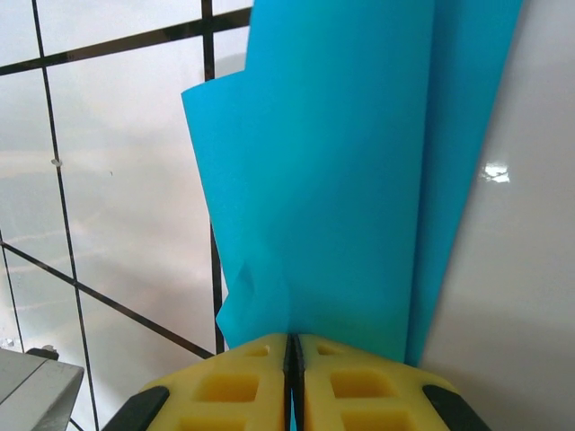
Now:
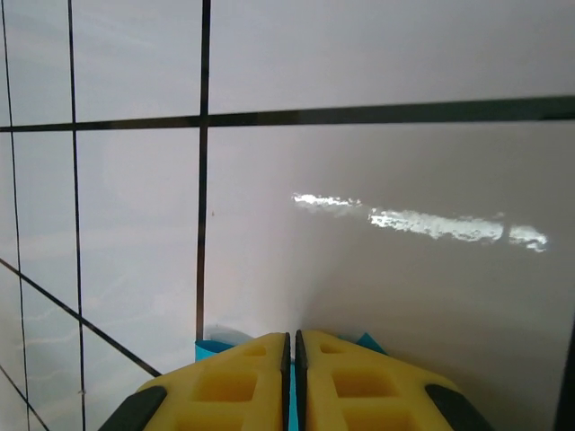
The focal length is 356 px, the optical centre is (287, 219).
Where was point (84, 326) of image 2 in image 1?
[48, 68]
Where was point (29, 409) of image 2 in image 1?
[5, 249]
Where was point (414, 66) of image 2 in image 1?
out of view
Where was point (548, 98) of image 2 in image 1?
out of view
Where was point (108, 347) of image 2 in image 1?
[80, 65]
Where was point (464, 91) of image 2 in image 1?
out of view
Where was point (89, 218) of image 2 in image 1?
out of view
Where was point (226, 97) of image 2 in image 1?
out of view
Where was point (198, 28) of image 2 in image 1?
out of view
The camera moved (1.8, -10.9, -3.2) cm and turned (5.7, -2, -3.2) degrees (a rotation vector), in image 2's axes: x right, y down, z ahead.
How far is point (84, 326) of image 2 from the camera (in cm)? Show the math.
Match in image 1: (48, 68)
Lens distortion: small
Corrected for the turn = (48, 68) rotated by (-5.7, 2, 3.2) degrees = (81, 99)
Shift in y = 99 − 326 = -227 px
Pixels from centre = 99 − 219 = -120 px
Depth = (focal length × move down − pixels from centre × move ahead) ÷ shift = (356 × (-10.9) − (-120) × (-3.2)) ÷ (-227) = (-3880.4 − 384) ÷ (-227) = -4264.4 ÷ (-227) = 18.8 cm
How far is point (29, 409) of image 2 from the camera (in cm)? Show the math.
Match in image 1: (5, 249)
Lens distortion: small
Corrected for the turn = (5, 249) rotated by (-5.7, 2, 3.2) degrees = (20, 268)
Shift in y = 268 − 409 = -141 px
Pixels from centre = 268 − 219 = 49 px
Depth = (focal length × move down − pixels from centre × move ahead) ÷ shift = (356 × (-10.9) − 49 × (-3.2)) ÷ (-141) = (-3880.4 − (-156.8)) ÷ (-141) = -3723.6 ÷ (-141) = 26.4 cm
